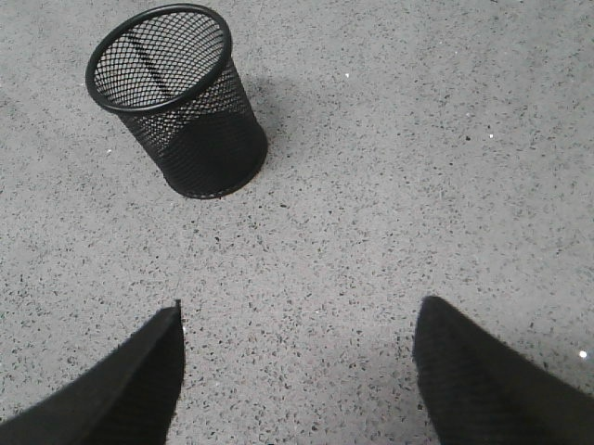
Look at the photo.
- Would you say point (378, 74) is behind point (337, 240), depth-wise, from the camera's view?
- Yes.
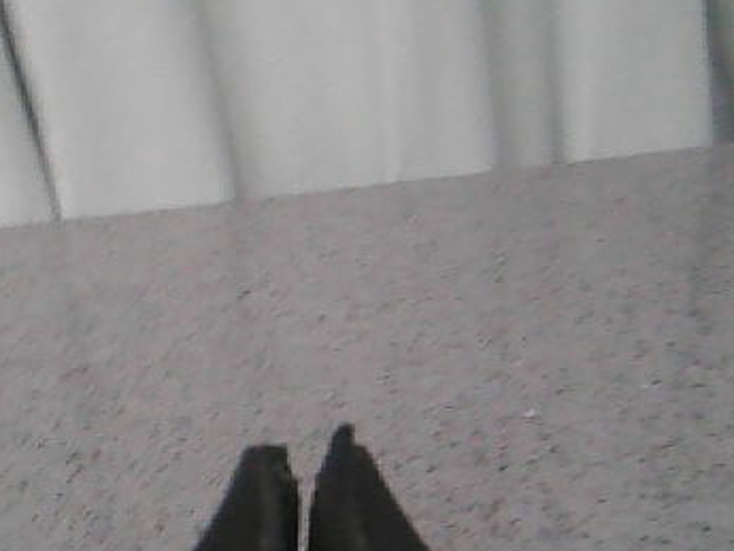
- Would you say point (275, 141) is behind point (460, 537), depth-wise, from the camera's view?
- Yes.
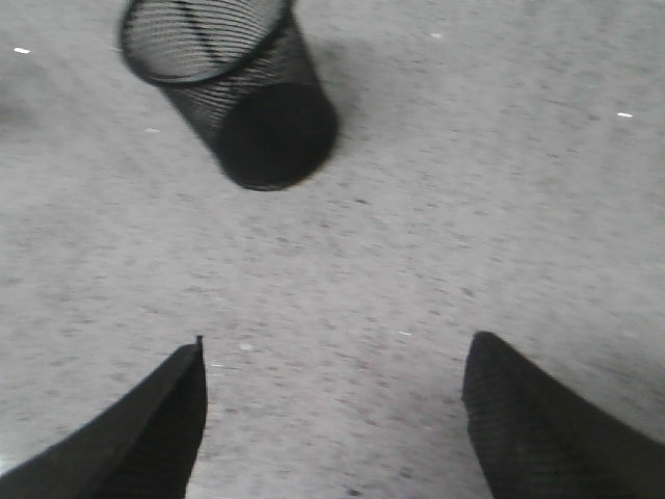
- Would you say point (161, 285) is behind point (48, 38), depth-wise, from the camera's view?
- No.
